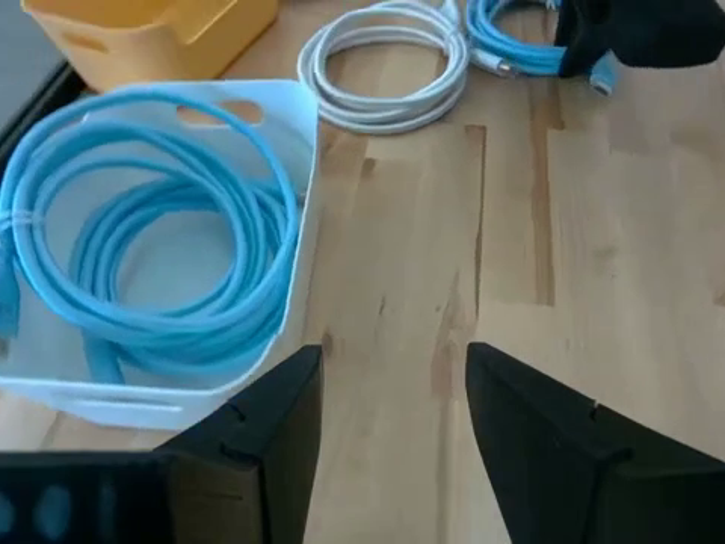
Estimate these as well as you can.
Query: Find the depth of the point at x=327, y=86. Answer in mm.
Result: Approx. 399 millimeters
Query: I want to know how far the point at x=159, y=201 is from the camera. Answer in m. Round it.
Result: Approx. 0.29 meters
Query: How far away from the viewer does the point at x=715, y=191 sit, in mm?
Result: Approx. 335 millimeters
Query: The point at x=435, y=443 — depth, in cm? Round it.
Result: Approx. 25 centimeters
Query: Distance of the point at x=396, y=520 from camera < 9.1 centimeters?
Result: No
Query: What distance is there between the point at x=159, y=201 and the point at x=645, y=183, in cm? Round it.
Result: Approx. 32 centimeters
